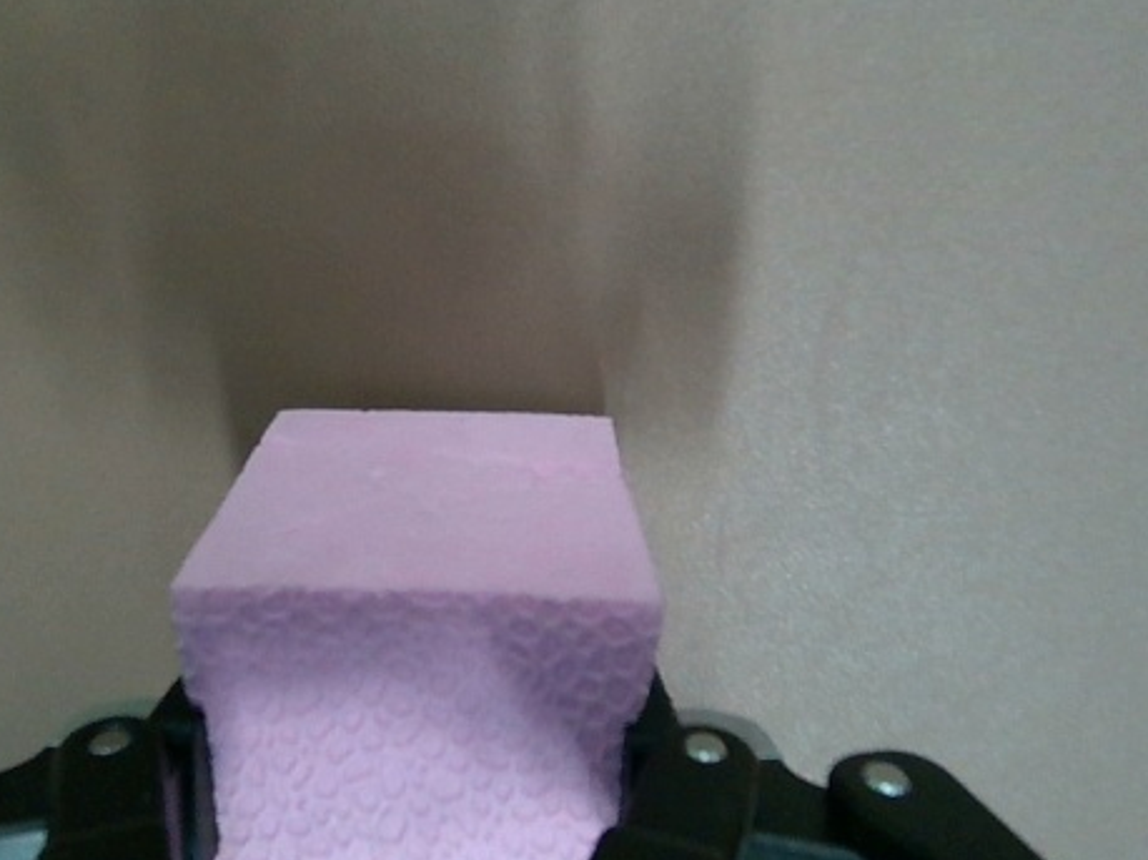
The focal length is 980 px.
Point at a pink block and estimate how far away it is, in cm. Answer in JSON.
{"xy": [417, 597], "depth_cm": 11.5}
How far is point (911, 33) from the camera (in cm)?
15.5
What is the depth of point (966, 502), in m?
0.174
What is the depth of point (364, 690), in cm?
11.9
